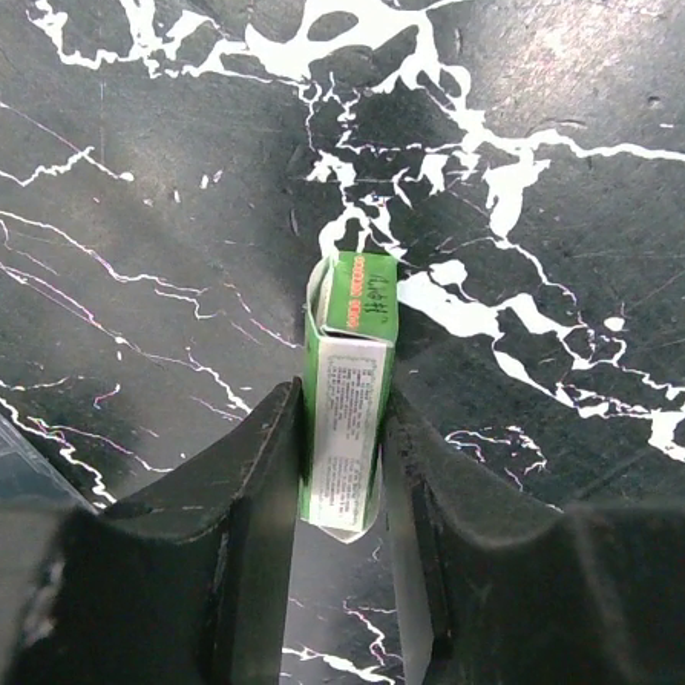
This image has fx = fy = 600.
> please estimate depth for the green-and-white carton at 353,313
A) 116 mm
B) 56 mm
A) 116 mm
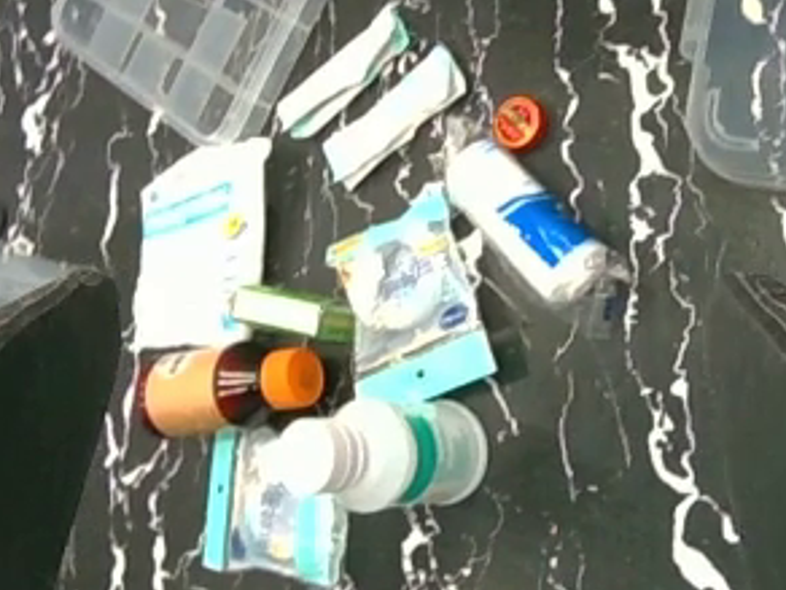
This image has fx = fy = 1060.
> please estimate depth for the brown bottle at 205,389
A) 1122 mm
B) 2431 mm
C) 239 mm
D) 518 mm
D) 518 mm
